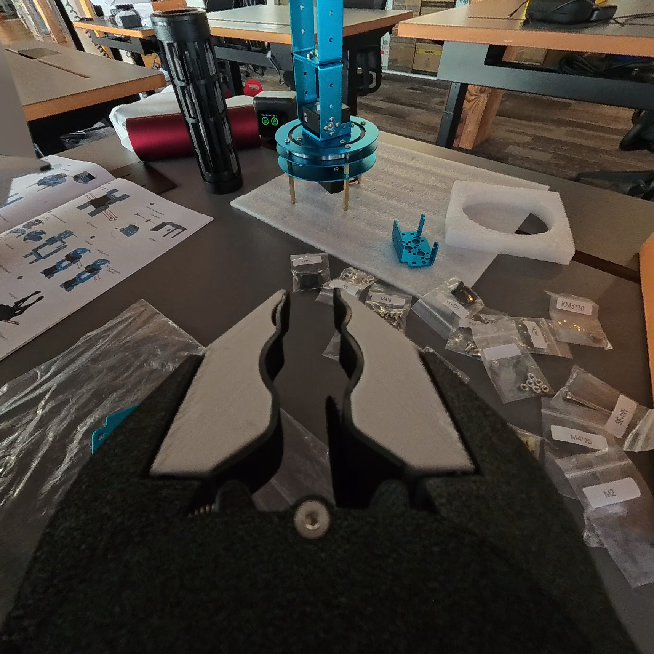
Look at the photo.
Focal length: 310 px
depth of the spot at pixel (175, 26)
=> 11.7 in
Any idea how far the spot at pixel (175, 26) is from the spot at pixel (521, 380)?
=> 17.9 in
How far off is the spot at pixel (490, 98) from whoever took this picture?
=> 80.7 in
Please tell me whether the spot at pixel (462, 55) or the spot at pixel (304, 323) is farther from the camera.
=> the spot at pixel (462, 55)
Tell me which of the spot at pixel (521, 380) and the spot at pixel (351, 192) is more distant from the lens.
=> the spot at pixel (351, 192)
Guess how far the spot at pixel (334, 196) is from the lens.
=> 16.0 in
Compute the norm of the vector from the spot at pixel (462, 55) to the spot at pixel (351, 192).
=> 35.9 in
